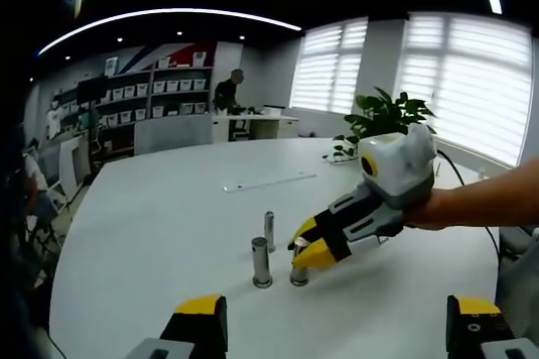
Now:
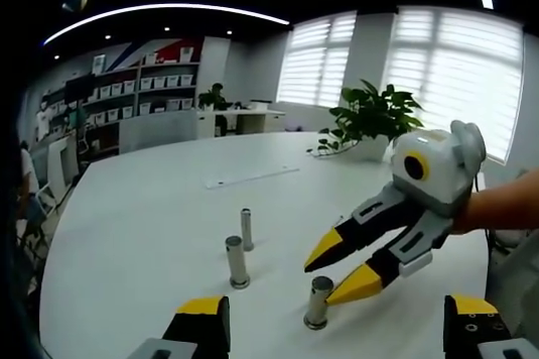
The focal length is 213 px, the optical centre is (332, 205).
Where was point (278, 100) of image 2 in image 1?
[292, 106]
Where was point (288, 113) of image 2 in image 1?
[302, 119]
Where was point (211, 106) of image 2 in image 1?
[224, 110]
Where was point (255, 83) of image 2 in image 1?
[269, 88]
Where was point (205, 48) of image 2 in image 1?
[217, 53]
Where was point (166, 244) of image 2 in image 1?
[187, 244]
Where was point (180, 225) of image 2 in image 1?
[201, 226]
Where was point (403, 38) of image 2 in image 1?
[414, 45]
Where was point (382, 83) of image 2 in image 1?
[394, 89]
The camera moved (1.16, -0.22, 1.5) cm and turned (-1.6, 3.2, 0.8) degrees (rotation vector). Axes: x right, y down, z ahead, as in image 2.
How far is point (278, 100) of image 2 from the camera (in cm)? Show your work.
In image 1: (292, 106)
Lens distortion: too large to triangulate
Depth ≈ 386.6 cm
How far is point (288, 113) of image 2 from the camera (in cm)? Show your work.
In image 1: (302, 119)
Lens distortion: too large to triangulate
Depth ≈ 368.9 cm
